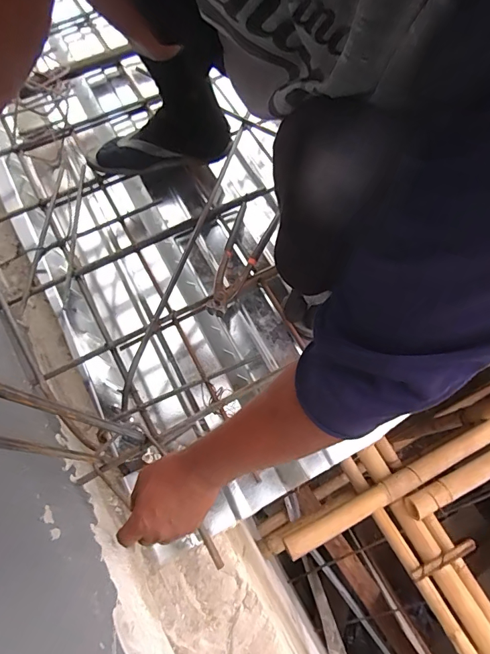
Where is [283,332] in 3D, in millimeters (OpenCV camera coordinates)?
(59, 9, 622)

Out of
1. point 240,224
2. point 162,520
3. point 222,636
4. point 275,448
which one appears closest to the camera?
point 275,448

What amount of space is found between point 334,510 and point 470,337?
4.738 feet

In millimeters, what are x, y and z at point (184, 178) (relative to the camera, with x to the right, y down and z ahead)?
(-111, -269, 751)

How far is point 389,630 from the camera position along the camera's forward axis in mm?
2283

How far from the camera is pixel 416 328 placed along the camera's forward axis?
0.230m

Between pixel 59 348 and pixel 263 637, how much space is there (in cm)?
53.3

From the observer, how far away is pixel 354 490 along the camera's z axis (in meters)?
1.508

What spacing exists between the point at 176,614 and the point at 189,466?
0.950 feet

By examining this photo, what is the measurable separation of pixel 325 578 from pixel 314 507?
135.7 cm

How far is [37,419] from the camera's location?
0.537 metres

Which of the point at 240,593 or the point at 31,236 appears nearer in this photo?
the point at 240,593

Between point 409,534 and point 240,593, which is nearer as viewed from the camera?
point 240,593

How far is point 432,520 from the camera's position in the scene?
1.512 m

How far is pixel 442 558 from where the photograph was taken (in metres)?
1.424

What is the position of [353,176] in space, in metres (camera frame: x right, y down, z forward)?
(0.073, -0.101, 0.275)

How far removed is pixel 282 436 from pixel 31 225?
62.8 centimetres

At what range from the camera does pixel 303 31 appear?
0.228 metres

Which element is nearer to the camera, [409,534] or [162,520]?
[162,520]

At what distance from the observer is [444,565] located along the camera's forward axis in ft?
4.621

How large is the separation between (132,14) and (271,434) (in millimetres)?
522

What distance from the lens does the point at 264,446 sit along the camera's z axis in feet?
1.133

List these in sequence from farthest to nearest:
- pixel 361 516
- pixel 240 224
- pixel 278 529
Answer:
pixel 278 529, pixel 361 516, pixel 240 224
